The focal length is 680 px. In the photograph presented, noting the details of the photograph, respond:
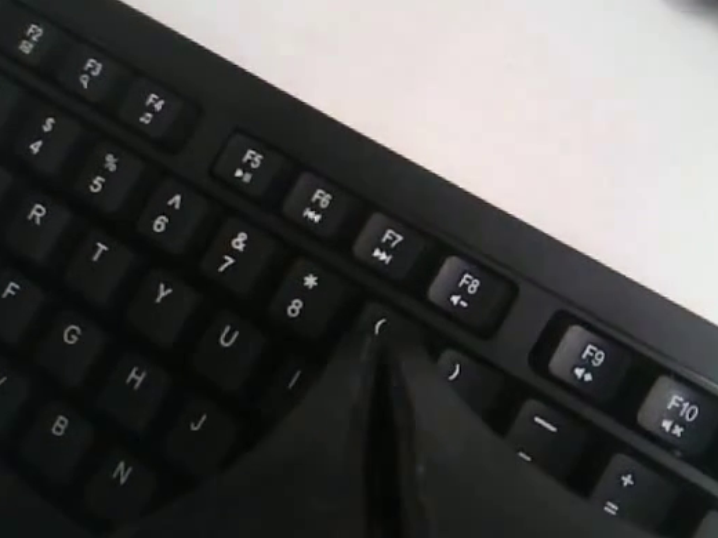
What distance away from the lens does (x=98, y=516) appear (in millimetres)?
157

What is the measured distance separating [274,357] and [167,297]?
2.9 centimetres

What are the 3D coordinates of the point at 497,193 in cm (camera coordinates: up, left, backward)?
(1.9, -3.5, -17.0)

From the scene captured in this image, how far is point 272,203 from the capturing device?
157mm

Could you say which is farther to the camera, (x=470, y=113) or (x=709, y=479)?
(x=470, y=113)

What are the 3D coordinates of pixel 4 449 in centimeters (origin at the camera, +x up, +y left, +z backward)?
(-4.1, 8.2, -16.3)

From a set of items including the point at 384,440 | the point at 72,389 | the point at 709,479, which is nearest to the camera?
the point at 384,440

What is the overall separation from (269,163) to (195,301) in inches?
1.41

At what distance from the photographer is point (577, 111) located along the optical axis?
0.169 metres

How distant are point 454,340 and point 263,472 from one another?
80 millimetres

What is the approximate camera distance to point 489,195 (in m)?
0.170

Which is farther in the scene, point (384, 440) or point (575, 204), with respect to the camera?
point (575, 204)

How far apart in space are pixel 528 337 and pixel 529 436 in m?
0.020

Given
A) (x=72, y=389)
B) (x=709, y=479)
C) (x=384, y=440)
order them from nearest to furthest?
(x=384, y=440)
(x=709, y=479)
(x=72, y=389)

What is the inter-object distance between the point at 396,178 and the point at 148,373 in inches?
2.81

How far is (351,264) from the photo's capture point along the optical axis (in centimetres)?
15.2

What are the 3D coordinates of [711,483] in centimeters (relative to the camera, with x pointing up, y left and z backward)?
(-4.1, -6.8, -13.4)

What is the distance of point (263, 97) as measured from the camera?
0.530 ft

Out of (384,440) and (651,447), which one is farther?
(651,447)

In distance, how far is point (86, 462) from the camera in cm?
15.9

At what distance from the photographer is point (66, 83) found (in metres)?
0.167

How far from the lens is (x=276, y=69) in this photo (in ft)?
0.596

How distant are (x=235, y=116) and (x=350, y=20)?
0.147 ft
